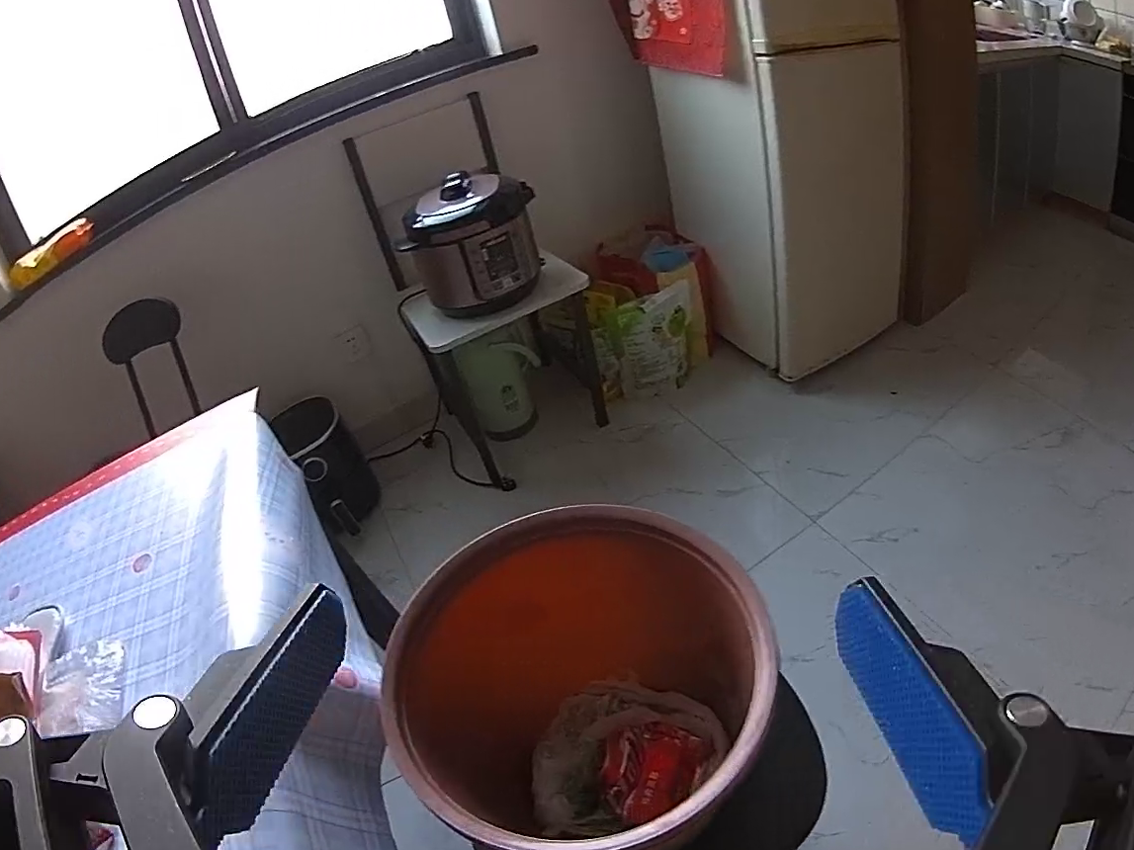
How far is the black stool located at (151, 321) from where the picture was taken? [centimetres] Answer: 106.2 centimetres
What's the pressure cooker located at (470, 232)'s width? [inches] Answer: 11.5 inches
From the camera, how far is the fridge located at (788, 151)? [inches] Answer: 45.6 inches
